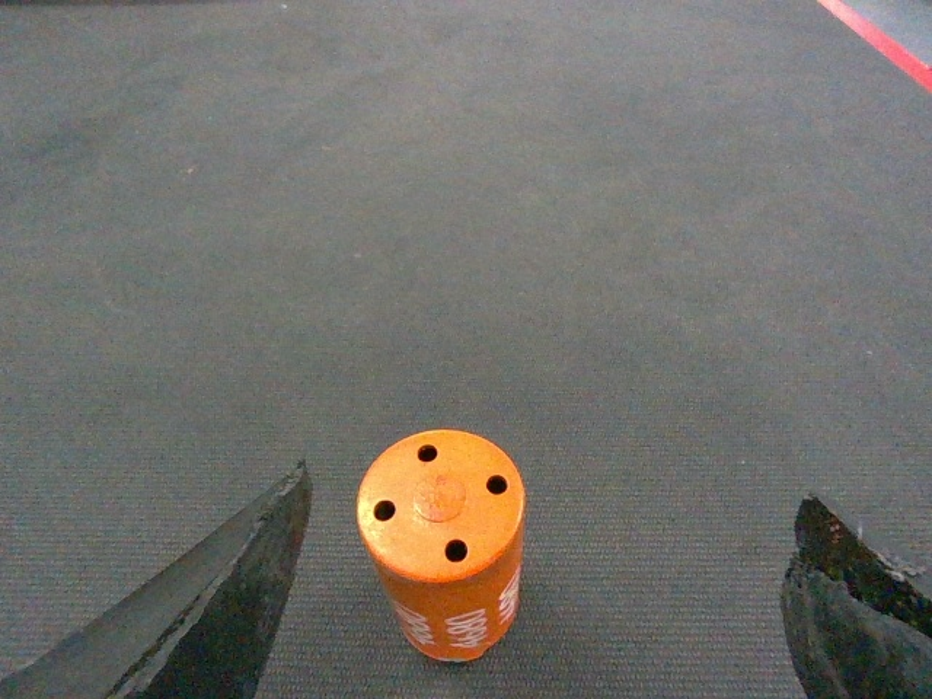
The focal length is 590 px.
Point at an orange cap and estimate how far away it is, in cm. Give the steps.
Pixel: (441, 498)
Edge pixels: (366, 545), (522, 545)
Apparent size = 522 - 366 = 156 px
True size ≈ 4.0 cm
Distance = focal length · true size / apparent size = 590 · 4.0 / 156 = 15.1 cm
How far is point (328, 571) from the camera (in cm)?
22.6
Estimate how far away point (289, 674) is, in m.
0.202
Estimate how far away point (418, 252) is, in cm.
36.9
